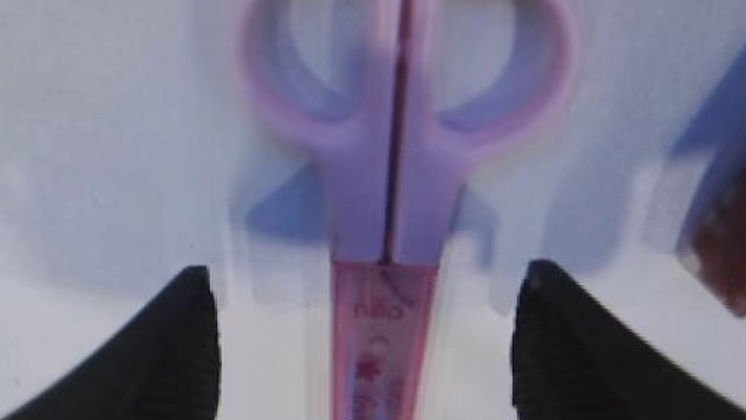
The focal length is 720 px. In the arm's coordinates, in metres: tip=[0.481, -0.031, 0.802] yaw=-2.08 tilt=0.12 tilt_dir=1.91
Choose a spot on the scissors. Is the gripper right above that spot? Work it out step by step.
Scissors: at (403, 175)
Spot straight below the gripper: (362, 279)
Gap right in the image ≈ 0.006 m
Gap up in the image ≈ 0.020 m
Image right, in the arm's axes = (cos(yaw), sin(yaw)) = (cos(-2.08), sin(-2.08)) = (-0.487, -0.873)
Image up, in the arm's axes = (-sin(yaw), cos(yaw)) = (0.873, -0.487)
Move = gap right · image right + gap up · image up = 0.006 · (-0.487, -0.873) + 0.020 · (0.873, -0.487) = (0.015, -0.015) m
New position = tip + move = (0.481, -0.031) + (0.015, -0.015) = (0.496, -0.046) m
Length of the move = √(0.015² + (-0.015)²) = 0.021 m
Lined up (within 0.02 m)? 0.021 ≥ 0.02, so no
